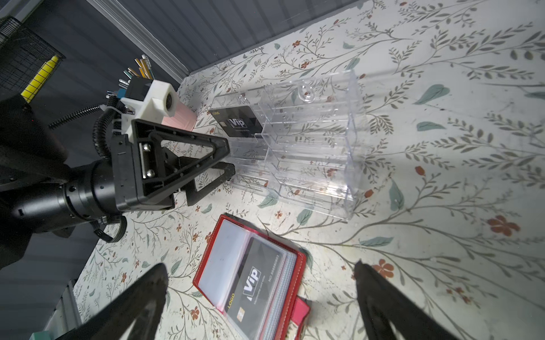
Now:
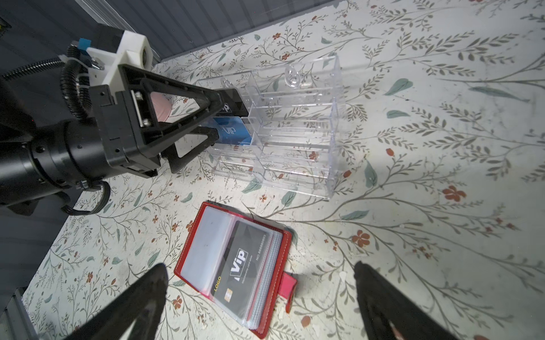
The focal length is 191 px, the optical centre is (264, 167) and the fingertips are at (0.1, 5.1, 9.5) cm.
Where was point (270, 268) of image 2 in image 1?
[283, 291]
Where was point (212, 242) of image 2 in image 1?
[228, 256]
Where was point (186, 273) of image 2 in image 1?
[203, 285]
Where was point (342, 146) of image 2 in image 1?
[364, 161]
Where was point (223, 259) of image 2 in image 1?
[237, 276]
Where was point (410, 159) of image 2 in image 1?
[445, 180]
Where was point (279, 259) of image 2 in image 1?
[292, 283]
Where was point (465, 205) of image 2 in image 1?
[518, 242]
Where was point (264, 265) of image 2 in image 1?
[276, 288]
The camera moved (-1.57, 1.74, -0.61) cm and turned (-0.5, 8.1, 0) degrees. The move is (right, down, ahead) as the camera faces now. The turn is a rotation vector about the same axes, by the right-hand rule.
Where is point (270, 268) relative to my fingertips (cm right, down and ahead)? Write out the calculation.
Same point in image 1: (283, 291)
Lens distortion: small
Without the rotation = (283, 291) rotated by (0.5, -8.1, 0) degrees = (256, 288)
Parallax in y = 288 - 268 = 20 px
Pixels from centre = 288 - 167 = 121 px
Depth = (focal length · move down - pixels from centre · move ahead) / parallax = (191 · 1.74 - 121 · (-0.61)) / 20 = (332.34 - (-73.81)) / 20 = 406.15 / 20 = 20.3 cm
Right of the camera ≈ 0.7 cm
Down from the camera ≈ 10.1 cm
From the fingertips = (right, down, depth) - fingertips = (0.7, 10.1, 20.3) - (0.1, 5.1, 9.5) = (0.6, 5.0, 10.8) cm
Would closing now pinch that exact spot? no
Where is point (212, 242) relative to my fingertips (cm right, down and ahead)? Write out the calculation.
Same point in image 1: (228, 256)
Lens distortion: small
Without the rotation = (228, 256) rotated by (0.5, -8.1, 0) degrees = (199, 257)
Parallax in y = 257 - 242 = 15 px
Pixels from centre = 257 - 167 = 90 px
Depth = (focal length · move down - pixels from centre · move ahead) / parallax = (191 · 1.74 - 90 · (-0.61)) / 15 = (332.34 - (-54.9)) / 15 = 387.24 / 15 = 25.8 cm
Right of the camera ≈ -6.9 cm
Down from the camera ≈ 9.5 cm
From the fingertips = (right, down, depth) - fingertips = (-6.9, 9.5, 25.8) - (0.1, 5.1, 9.5) = (-7.0, 4.4, 16.3) cm
Would closing now pinch that exact spot? no
